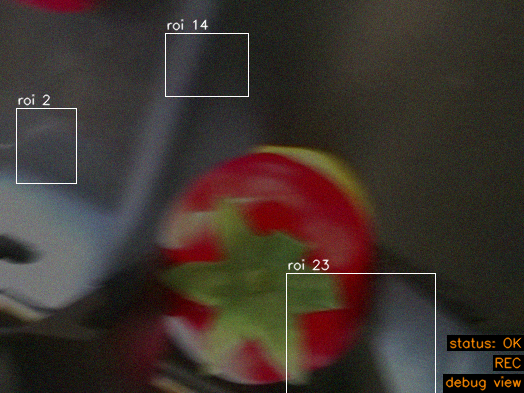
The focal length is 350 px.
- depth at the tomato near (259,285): 0.085 metres
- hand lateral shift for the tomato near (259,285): left: 0.004 metres
